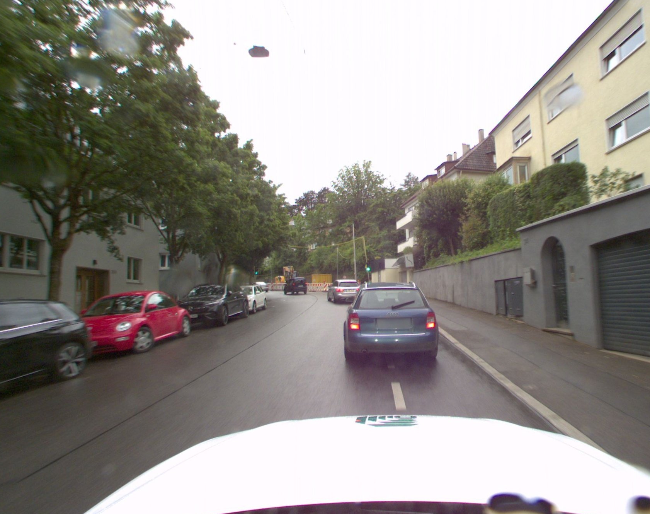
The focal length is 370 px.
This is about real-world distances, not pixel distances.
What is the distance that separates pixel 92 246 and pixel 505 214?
692 inches

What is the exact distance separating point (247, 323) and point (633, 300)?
1175 cm

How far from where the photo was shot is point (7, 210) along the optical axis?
14422 mm

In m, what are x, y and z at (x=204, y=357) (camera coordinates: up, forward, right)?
(-2.01, 7.98, -2.37)

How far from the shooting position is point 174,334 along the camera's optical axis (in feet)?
37.2

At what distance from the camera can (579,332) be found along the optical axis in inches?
272

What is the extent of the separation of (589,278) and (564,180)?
4494mm

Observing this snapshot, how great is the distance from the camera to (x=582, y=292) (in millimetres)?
6805

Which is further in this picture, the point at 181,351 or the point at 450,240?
the point at 450,240

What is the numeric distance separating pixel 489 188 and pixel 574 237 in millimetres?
10650

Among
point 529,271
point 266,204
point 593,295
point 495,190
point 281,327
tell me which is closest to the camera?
point 593,295

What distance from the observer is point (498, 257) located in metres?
11.6

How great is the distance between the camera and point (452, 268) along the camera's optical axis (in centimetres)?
1736

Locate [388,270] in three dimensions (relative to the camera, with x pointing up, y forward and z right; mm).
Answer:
(-1383, 36733, 6559)

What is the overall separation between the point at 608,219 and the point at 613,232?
0.29m

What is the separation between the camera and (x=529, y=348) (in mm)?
6576

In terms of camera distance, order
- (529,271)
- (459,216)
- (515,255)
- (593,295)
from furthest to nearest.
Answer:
1. (459,216)
2. (515,255)
3. (529,271)
4. (593,295)

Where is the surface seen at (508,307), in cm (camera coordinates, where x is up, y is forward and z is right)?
(-156, 1096, 577)

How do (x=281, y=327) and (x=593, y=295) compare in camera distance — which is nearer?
(x=593, y=295)

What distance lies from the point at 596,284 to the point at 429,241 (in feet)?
62.0

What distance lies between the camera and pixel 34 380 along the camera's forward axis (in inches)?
290

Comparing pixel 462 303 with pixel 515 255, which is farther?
pixel 462 303

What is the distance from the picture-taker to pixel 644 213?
5134 mm
